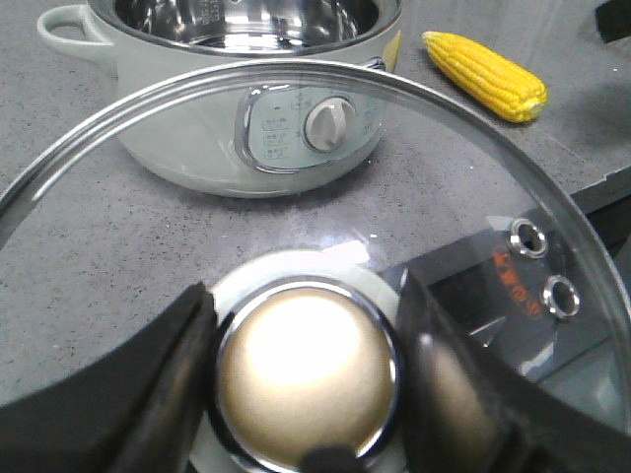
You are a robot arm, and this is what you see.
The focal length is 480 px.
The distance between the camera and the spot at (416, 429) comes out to 102 millimetres.
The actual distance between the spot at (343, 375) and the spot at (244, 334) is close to 24 millimetres.
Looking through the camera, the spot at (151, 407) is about 77 millimetres away.
